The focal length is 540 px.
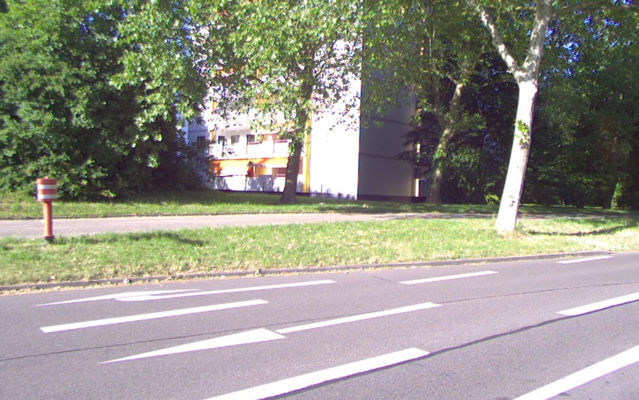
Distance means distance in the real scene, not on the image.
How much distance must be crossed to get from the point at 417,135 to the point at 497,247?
24.2 meters

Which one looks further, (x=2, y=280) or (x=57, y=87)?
(x=57, y=87)

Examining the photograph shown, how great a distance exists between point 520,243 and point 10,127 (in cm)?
1505

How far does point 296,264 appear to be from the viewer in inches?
425

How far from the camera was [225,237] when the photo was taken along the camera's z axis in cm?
1228

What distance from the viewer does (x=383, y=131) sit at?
135ft

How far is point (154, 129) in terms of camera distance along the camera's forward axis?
18510 millimetres

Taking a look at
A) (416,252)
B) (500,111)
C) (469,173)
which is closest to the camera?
(416,252)

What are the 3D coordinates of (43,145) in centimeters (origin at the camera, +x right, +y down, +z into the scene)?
(-860, -163, 1674)

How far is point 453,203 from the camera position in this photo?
29.0 metres

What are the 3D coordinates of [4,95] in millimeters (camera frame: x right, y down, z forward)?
(-9966, -3159, 16956)

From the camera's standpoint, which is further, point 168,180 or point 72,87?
point 168,180

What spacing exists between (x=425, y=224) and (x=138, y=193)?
1003 centimetres

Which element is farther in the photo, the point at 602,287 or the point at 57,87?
the point at 57,87

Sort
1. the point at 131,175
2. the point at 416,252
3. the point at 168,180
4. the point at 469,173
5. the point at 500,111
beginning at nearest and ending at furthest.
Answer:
1. the point at 416,252
2. the point at 131,175
3. the point at 168,180
4. the point at 469,173
5. the point at 500,111

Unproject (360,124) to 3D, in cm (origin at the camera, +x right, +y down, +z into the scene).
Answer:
(298, -531, 3924)

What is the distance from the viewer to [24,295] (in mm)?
7723

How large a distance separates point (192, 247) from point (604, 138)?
3625 cm

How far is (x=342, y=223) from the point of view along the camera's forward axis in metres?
15.3

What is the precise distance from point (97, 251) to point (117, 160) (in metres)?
9.21

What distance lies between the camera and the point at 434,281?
9.71m

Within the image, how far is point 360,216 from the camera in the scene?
18.7 metres

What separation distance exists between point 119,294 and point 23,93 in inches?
452
